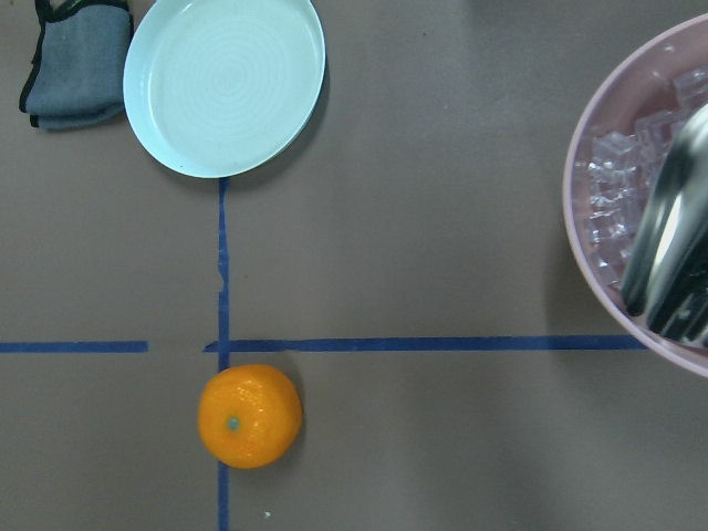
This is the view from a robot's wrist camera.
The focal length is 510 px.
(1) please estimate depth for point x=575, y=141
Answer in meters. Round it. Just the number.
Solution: 0.28
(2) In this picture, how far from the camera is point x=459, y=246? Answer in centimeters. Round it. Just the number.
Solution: 38
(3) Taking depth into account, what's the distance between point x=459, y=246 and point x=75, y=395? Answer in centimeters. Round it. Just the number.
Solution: 36
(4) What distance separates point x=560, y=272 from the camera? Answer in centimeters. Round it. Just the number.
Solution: 37
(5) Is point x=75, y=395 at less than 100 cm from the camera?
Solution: Yes
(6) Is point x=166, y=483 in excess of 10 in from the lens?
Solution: Yes
